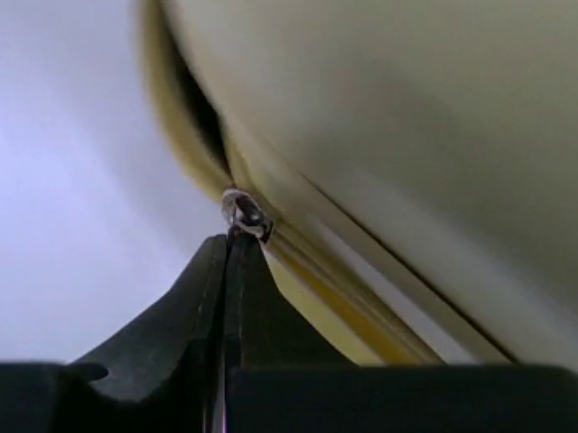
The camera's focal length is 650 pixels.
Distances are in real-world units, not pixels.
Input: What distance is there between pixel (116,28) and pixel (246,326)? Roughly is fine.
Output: roughly 9 inches
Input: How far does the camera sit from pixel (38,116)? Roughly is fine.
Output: roughly 11 inches
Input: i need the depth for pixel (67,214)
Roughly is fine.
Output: roughly 11 inches
